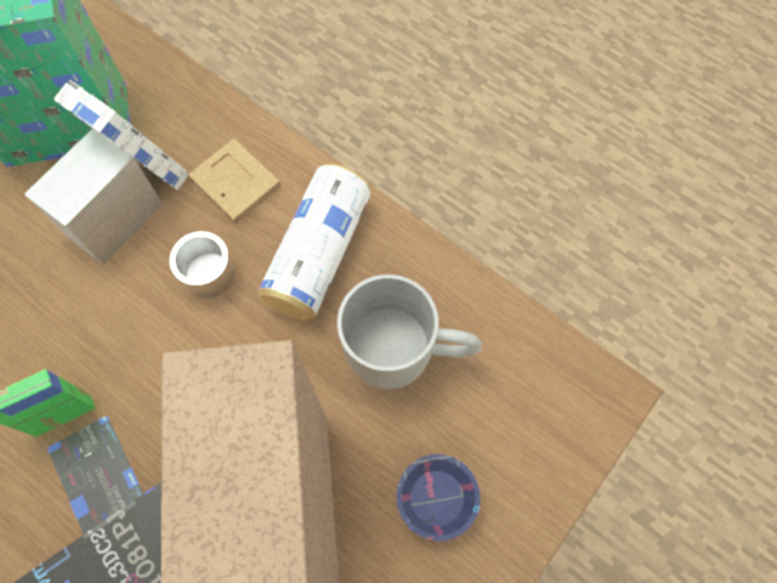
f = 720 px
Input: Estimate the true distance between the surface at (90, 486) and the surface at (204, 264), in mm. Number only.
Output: 209
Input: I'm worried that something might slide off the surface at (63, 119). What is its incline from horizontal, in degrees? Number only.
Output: 90
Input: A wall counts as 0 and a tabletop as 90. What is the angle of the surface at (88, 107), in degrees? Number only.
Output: 77
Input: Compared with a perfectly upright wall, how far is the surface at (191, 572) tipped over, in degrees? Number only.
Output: 90
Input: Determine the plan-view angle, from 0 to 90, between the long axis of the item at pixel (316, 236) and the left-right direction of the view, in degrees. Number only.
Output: 69
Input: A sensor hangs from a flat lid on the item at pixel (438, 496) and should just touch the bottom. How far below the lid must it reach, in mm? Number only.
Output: 15
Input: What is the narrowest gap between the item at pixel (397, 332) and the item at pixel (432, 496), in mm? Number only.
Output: 62
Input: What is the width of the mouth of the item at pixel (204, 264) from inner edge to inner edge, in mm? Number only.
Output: 41
